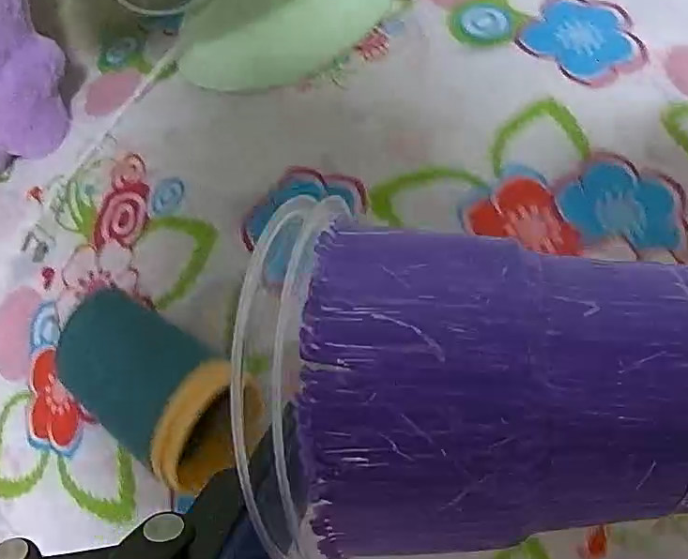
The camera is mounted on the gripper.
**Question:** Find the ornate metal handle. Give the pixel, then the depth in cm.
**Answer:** not in the image

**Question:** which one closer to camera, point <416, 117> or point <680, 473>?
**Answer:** point <680, 473>

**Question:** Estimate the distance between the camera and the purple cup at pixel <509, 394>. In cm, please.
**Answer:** 8.0 cm

